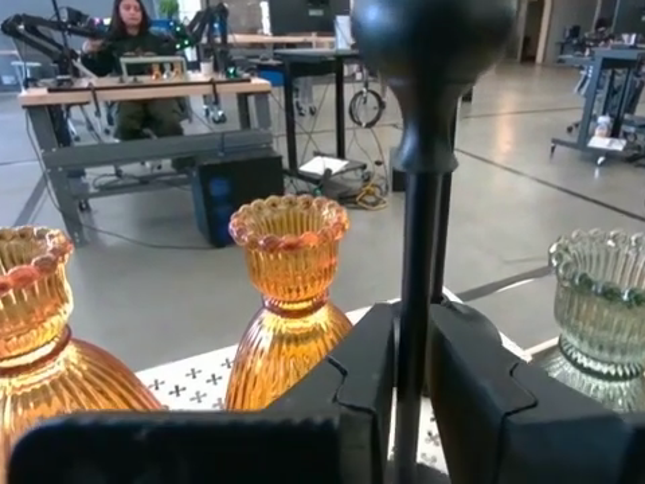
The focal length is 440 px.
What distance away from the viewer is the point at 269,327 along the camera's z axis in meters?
0.15

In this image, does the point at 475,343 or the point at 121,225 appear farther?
the point at 121,225

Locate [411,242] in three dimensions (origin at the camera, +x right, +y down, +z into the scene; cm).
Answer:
(1.8, 0.0, 8.7)

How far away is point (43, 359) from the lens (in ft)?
0.45

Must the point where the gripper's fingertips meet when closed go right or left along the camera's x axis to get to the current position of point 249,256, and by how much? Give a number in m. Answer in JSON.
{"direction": "left", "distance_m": 0.045}

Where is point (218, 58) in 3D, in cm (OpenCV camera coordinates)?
(-61.5, -110.0, 269.2)

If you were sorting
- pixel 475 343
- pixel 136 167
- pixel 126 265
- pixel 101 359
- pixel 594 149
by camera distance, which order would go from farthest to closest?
1. pixel 594 149
2. pixel 136 167
3. pixel 126 265
4. pixel 101 359
5. pixel 475 343

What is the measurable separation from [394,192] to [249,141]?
3.774 feet

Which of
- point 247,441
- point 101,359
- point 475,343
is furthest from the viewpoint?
point 101,359

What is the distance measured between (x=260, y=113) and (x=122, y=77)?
758mm

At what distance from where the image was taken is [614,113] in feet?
12.35

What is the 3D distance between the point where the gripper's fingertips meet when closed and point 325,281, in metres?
0.04

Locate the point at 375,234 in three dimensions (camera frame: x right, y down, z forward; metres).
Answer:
(0.325, -0.044, 2.606)

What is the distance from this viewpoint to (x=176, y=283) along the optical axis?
2.21 metres

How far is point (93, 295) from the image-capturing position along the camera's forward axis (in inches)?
84.84

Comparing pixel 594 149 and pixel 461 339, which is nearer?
pixel 461 339

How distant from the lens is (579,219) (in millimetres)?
2650

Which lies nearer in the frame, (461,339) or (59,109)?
(461,339)

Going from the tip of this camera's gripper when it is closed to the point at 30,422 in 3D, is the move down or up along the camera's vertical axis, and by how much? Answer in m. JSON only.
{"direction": "down", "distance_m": 0.034}

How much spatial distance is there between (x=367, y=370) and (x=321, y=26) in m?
3.19

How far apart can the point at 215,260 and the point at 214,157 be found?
0.55 meters

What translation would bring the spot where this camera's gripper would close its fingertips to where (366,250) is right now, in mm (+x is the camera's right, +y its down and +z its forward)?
(229, 29, 2328)

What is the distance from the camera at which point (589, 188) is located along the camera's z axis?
3.09 m

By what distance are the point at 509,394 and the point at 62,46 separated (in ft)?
10.32

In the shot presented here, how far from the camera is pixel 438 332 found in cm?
8.7

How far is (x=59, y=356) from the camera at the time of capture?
14.1 cm

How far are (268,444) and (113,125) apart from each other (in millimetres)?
3065
